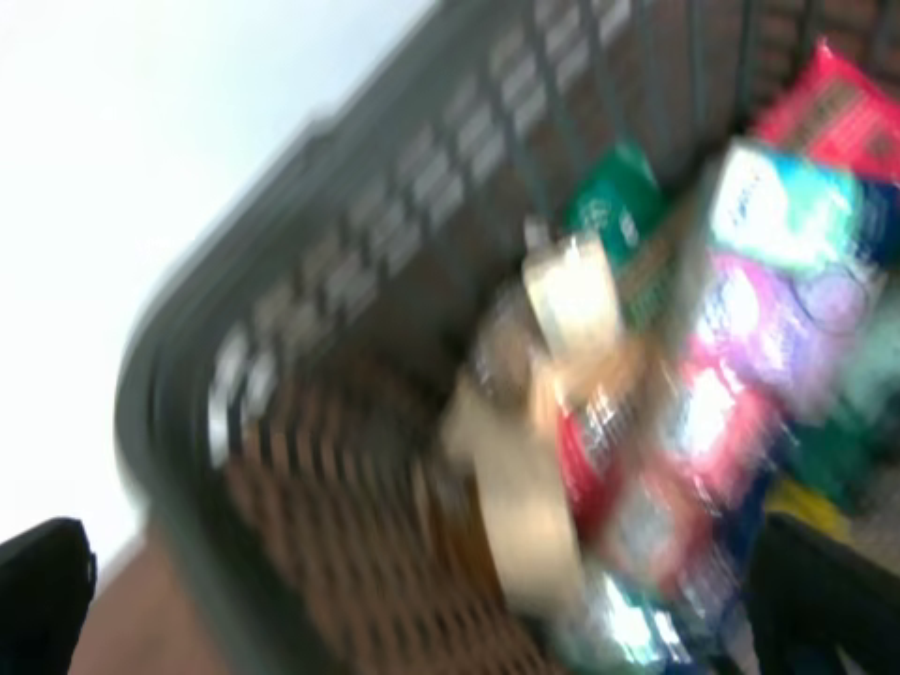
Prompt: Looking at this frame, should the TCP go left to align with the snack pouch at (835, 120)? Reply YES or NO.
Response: NO

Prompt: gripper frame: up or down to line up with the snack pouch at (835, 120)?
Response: up

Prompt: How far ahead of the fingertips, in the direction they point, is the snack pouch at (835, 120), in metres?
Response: 0.271 metres

